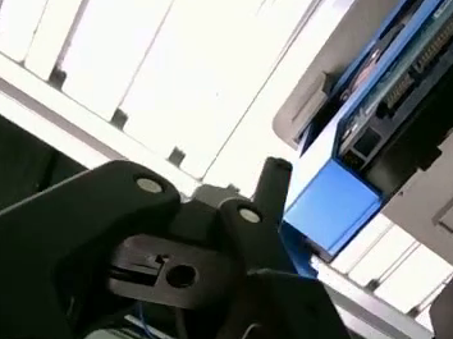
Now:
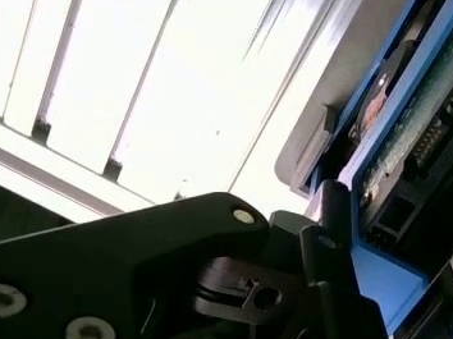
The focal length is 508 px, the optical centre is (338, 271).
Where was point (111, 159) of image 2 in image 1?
[119, 109]
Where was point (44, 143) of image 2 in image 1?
[59, 89]
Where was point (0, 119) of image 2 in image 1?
[21, 63]
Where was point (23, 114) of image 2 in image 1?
[43, 60]
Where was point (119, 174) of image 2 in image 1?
[125, 124]
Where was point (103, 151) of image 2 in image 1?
[112, 101]
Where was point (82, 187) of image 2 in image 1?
[90, 131]
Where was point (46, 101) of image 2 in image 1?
[64, 51]
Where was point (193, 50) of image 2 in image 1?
[204, 19]
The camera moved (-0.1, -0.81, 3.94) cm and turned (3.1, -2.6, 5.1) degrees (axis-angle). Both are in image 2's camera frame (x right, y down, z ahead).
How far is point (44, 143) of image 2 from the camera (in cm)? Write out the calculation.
Same point in image 1: (59, 89)
Lens distortion: small
Without the rotation = (59, 89) rotated by (-3.1, 2.6, -5.1) degrees = (79, 147)
Parallax in x = 79 - 44 = 35 px
Pixels from centre = 79 - 338 = -259 px
Depth = (focal length * move right - pixels from centre * move ahead) / parallax = (508 * (-0.1) - (-259) * 3.94) / 35 = (-50.8 - (-1020.46)) / 35 = 969.66 / 35 = 27.7 cm
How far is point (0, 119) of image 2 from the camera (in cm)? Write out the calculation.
Same point in image 1: (21, 63)
Lens distortion: too large to triangulate
Depth ≈ 26.2 cm
